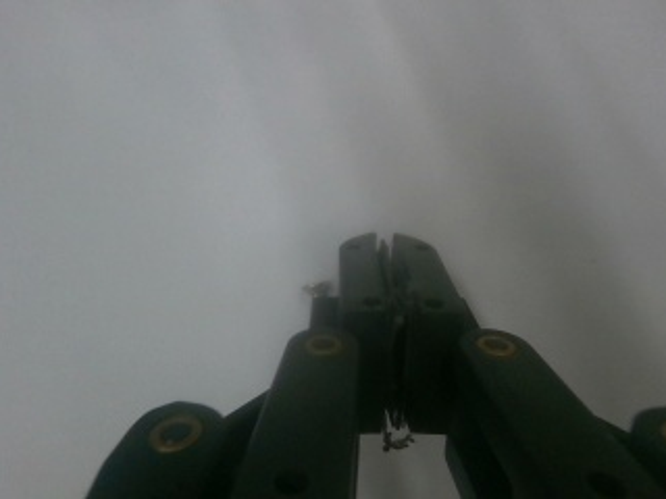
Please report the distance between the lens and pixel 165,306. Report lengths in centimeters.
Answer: About 12 centimeters.
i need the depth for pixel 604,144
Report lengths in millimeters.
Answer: Estimated at 123 millimeters.
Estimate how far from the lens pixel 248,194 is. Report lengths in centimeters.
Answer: Depth: 13 centimeters.
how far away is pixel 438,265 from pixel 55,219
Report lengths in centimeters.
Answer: Just about 11 centimeters.
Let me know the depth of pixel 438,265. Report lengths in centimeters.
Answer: The depth is 9 centimeters.
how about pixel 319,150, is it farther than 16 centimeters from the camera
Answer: No
